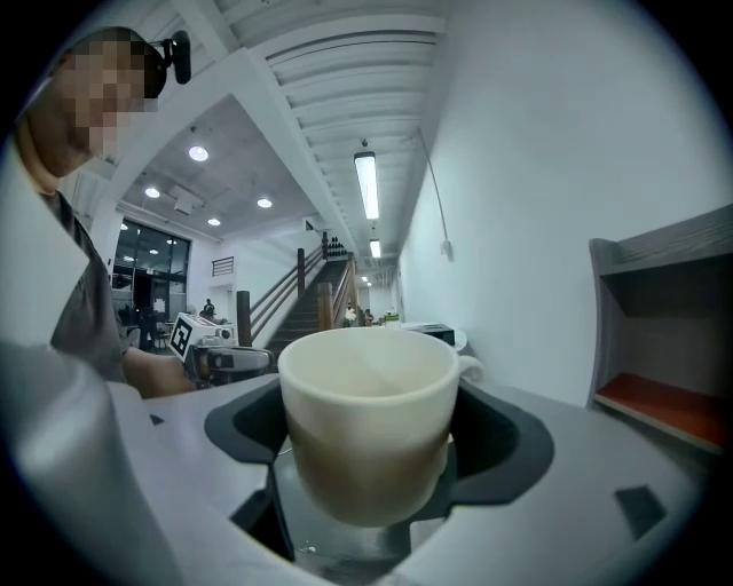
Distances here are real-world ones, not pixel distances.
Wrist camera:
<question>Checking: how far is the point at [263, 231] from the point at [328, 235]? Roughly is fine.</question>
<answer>2.9 m</answer>
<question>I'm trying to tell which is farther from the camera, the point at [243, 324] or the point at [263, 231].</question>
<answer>the point at [263, 231]</answer>
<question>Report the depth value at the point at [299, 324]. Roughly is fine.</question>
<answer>3.1 m</answer>
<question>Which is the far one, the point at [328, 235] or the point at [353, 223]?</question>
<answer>the point at [328, 235]</answer>
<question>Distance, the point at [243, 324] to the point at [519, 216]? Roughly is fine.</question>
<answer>3.0 m</answer>
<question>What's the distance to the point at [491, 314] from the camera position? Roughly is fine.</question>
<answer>0.7 m</answer>
